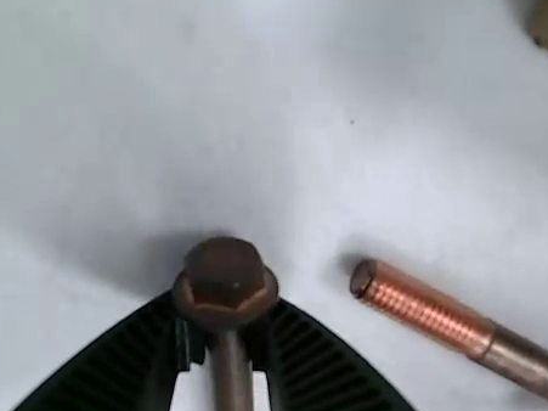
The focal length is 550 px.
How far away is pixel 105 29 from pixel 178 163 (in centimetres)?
2.4

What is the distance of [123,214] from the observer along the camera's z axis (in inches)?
3.88

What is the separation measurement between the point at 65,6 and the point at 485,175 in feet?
0.25

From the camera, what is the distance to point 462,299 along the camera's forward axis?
0.366ft

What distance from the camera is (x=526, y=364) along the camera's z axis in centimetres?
10.6

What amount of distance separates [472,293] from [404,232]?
0.066 feet

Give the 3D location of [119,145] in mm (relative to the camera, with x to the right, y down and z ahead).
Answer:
(-26, -10, 93)

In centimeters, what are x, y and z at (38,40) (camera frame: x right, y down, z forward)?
(-3.7, -2.6, 8.5)

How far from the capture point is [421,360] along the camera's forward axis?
119mm

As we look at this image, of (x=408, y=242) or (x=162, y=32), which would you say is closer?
(x=162, y=32)

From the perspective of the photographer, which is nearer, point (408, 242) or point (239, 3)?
point (239, 3)

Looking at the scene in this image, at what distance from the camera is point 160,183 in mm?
96

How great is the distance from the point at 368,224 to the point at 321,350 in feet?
0.08

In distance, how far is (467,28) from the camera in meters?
0.09

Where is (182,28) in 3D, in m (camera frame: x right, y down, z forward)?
(-0.014, -0.027, 0.085)

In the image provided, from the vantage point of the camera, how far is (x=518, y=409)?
12.5 centimetres

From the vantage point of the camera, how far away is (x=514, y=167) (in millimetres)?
99

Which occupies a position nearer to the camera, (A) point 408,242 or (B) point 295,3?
(B) point 295,3

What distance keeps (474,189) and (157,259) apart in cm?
5.9

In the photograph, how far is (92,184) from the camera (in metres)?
0.10
